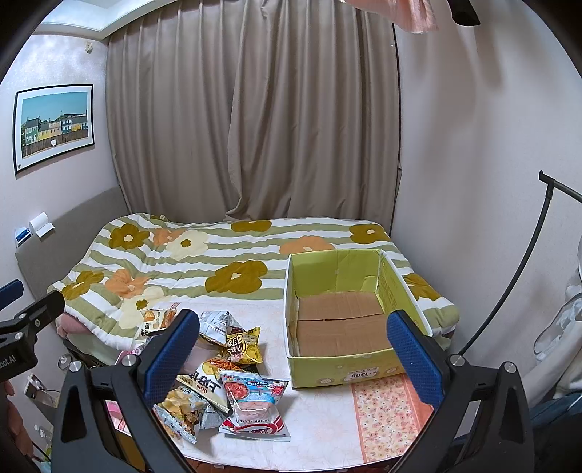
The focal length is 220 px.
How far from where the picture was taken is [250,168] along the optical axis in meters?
1.419

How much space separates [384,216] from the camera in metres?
1.503

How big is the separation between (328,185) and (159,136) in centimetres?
133.4

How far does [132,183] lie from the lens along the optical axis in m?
1.441

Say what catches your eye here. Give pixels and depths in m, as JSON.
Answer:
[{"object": "green cardboard box", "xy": [349, 371], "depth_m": 0.311}]

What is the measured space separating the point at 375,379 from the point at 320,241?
901 mm

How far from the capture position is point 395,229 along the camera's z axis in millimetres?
1452

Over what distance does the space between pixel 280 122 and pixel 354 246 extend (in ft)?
2.961

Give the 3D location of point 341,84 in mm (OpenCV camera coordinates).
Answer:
(333, -1077, 1158)

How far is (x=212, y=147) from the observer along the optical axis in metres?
1.369

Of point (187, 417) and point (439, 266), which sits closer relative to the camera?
point (187, 417)

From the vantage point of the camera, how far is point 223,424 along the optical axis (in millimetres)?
264

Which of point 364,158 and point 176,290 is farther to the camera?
point 364,158

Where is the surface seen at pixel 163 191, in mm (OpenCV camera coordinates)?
(-1031, -456, 1554)

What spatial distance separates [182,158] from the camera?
1.408 metres

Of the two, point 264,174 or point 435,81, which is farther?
point 264,174

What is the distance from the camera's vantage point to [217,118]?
1.292 m

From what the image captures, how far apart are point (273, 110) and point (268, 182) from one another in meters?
0.493
